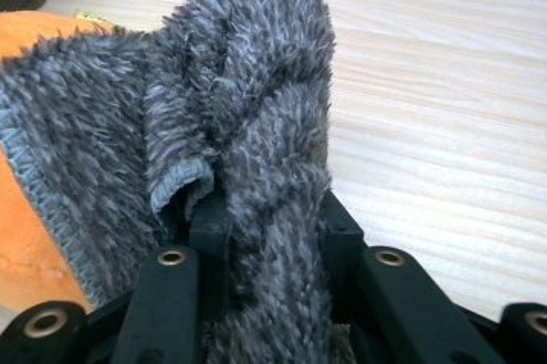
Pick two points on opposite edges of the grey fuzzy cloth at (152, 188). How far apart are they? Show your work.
Actual size ≈ 8.0 cm
Opposite edges: (26, 195), (329, 179)
Size in pixels = √((329 - 26)² + (195 - 179)²) = 303 px
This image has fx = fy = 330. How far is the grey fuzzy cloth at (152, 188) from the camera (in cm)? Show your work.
Distance = focal length · actual size / size in pixels = 330 · 8.0 / 303 = 8.7 cm
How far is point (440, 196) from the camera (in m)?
0.186
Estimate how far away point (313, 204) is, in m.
0.080
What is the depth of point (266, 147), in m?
0.082
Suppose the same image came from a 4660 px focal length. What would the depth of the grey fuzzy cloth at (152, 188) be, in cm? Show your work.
Distance = focal length · actual size / size in pixels = 4660 · 8.0 / 303 = 123.0 cm
